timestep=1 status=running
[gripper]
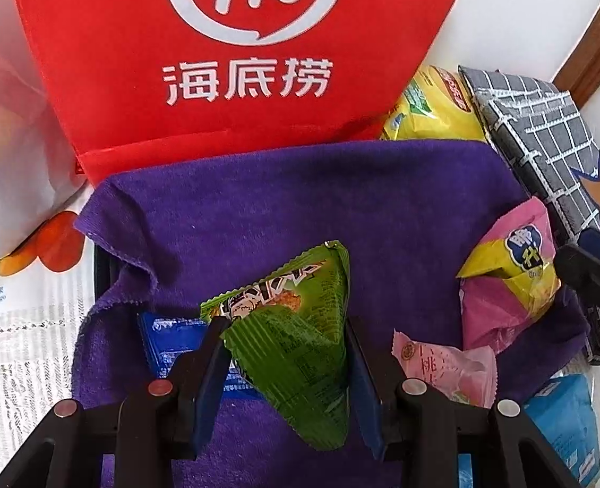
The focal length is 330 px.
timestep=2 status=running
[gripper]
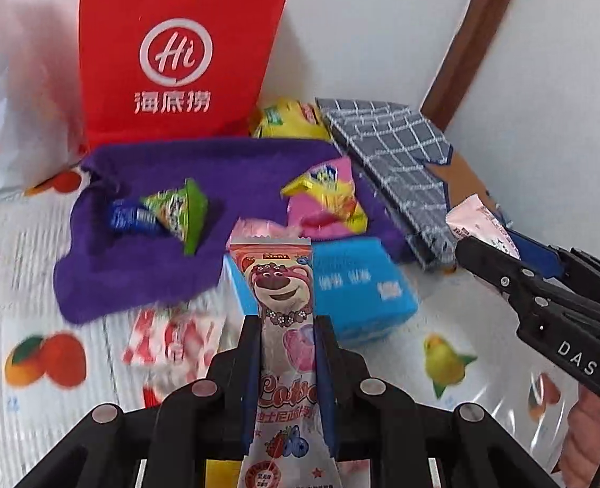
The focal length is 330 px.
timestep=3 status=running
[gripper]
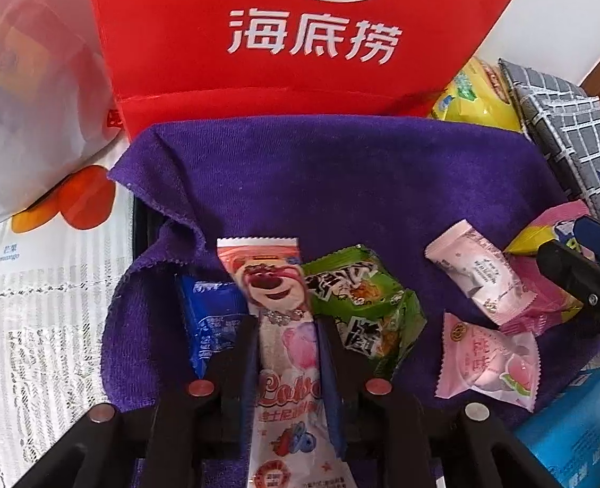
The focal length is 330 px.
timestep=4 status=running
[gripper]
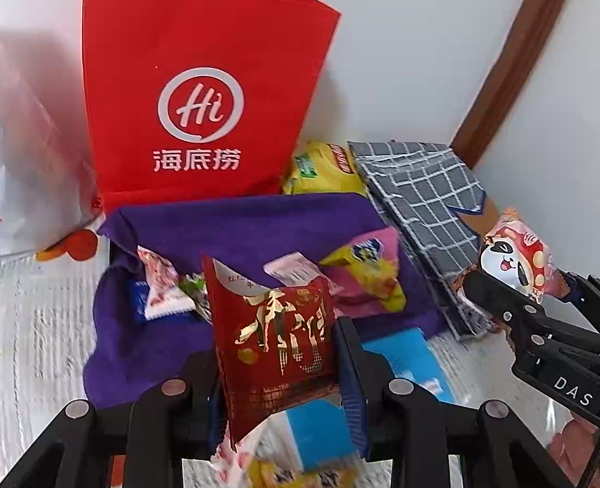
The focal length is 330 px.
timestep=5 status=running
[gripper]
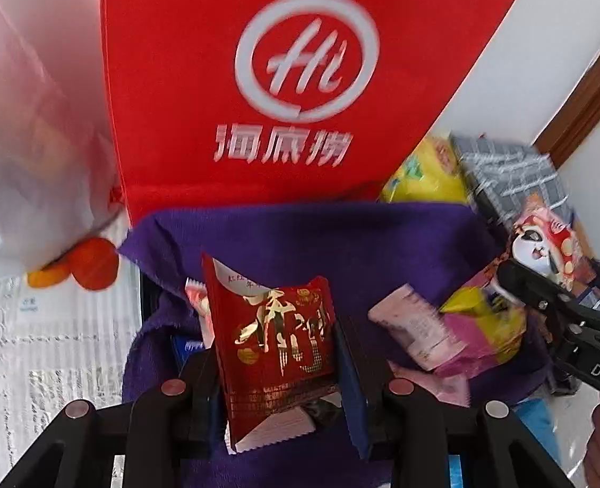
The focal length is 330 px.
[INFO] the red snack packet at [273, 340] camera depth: 9.6 cm
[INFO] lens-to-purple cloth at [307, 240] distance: 27.1 cm
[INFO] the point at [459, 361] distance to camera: 22.7 cm
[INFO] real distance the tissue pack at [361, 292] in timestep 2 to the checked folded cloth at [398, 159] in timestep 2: 32.7 cm
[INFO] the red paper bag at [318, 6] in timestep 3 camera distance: 12.9 cm
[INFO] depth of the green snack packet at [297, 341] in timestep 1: 8.5 cm
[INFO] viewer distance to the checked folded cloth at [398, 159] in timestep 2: 51.1 cm
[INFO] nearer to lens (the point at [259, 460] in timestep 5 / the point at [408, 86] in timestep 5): the point at [259, 460] in timestep 5
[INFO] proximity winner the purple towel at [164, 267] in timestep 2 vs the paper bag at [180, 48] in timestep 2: the purple towel
